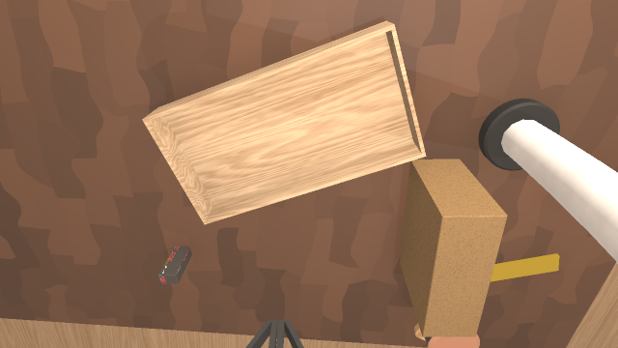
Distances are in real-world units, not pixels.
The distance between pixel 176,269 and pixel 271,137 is 23 centimeters.
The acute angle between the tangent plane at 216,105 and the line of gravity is 90 deg.
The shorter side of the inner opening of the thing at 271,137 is 14 centimeters.
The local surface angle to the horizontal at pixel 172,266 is 90 deg.
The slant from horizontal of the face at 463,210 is 90 deg.
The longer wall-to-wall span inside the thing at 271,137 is 29 centimeters.
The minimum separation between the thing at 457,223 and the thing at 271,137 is 2 centimeters.
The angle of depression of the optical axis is 63 deg.
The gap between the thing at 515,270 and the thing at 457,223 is 5 centimeters.
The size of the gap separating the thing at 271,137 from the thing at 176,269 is 8 centimeters.
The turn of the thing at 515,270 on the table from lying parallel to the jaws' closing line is 15 deg.
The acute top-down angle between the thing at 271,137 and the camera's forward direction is 68 deg.
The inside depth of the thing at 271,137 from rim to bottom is 4 centimeters.
